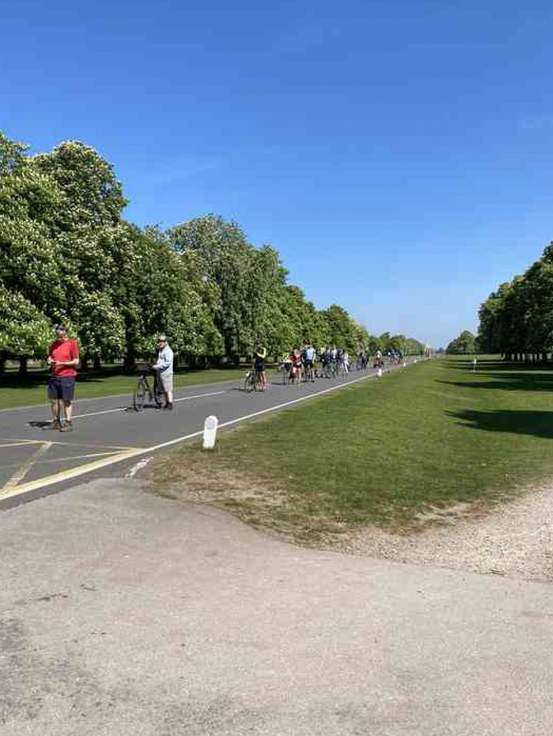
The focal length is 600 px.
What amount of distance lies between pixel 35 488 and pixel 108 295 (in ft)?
94.0

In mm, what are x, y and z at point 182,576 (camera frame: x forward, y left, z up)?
(4625, 723, -1594)

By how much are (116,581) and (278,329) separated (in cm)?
6202

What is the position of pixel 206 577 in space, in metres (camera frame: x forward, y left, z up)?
(4.64, 0.54, -1.61)

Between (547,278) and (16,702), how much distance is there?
6854 centimetres

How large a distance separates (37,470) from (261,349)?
16981mm

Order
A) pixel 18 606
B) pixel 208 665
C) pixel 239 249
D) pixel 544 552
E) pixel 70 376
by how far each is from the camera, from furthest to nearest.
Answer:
pixel 239 249 > pixel 70 376 > pixel 544 552 > pixel 18 606 > pixel 208 665

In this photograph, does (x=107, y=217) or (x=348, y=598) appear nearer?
(x=348, y=598)

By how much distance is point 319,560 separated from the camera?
17.2ft

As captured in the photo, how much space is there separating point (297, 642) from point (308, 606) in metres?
0.55

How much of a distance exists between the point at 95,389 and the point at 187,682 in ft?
78.0

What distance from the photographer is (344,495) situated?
24.9 feet

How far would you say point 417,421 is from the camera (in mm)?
16180

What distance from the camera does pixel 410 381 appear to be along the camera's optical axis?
117 ft

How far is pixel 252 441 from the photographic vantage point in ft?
37.2

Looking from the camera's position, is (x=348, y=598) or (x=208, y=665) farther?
(x=348, y=598)

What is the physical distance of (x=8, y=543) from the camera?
503 centimetres

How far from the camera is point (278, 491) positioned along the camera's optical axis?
299 inches

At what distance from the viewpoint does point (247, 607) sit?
13.4 ft

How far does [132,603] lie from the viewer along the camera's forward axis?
159 inches

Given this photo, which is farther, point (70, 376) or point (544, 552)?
point (70, 376)

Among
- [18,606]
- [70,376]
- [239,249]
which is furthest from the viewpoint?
[239,249]

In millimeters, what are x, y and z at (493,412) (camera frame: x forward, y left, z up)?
(20475, -7400, -1511)
